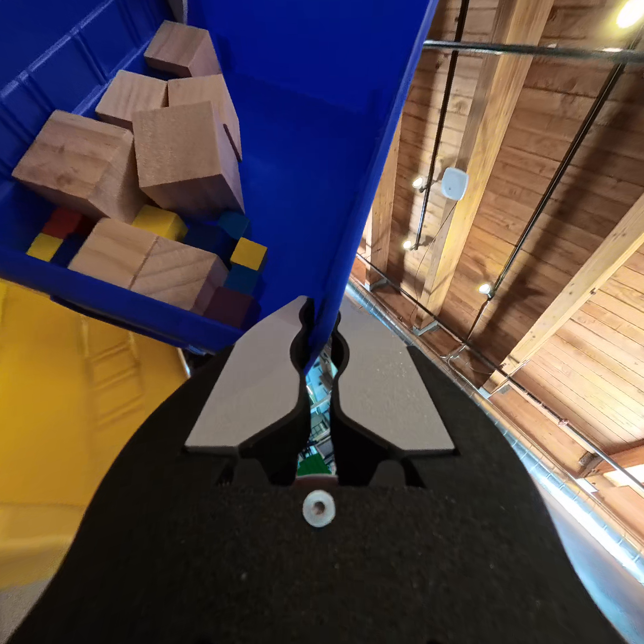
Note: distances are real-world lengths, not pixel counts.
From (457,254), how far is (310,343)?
358.9cm

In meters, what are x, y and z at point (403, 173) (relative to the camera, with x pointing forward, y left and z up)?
(3.464, -1.043, 1.903)

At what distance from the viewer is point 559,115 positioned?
194.4 centimetres

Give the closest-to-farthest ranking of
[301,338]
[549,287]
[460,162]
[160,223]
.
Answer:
[301,338]
[160,223]
[460,162]
[549,287]

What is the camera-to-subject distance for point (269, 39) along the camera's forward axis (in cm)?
23.6

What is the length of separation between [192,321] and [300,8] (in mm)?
267

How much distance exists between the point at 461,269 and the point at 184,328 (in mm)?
3789

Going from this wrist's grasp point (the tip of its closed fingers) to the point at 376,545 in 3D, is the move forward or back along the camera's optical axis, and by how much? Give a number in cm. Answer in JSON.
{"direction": "back", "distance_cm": 9.8}

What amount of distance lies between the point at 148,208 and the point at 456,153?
338.0 cm

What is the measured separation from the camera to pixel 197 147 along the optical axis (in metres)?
0.170

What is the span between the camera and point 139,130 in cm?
17.1

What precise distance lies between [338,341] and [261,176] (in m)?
0.189

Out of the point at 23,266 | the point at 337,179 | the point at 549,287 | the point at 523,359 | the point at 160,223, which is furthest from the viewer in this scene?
the point at 523,359

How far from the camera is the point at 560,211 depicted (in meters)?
2.215

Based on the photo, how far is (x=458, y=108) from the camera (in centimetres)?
252.3

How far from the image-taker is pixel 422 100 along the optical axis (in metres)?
2.779

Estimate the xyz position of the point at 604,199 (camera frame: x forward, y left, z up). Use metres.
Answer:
(1.948, -2.040, 0.881)

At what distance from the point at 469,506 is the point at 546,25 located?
303.5 cm

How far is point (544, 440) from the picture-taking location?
3.246m

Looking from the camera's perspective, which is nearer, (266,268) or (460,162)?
(266,268)

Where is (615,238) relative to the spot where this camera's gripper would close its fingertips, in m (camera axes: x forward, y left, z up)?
(1.573, -1.868, 0.517)

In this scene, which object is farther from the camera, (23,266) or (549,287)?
(549,287)

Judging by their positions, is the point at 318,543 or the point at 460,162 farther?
the point at 460,162

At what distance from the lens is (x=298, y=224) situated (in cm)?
21.5

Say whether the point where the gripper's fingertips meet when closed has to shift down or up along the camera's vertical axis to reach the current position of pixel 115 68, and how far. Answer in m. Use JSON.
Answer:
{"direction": "up", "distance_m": 0.174}

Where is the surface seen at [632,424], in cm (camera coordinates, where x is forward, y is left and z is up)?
(252.9, -290.8, -95.9)

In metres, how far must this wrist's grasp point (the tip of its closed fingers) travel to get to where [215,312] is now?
0.070
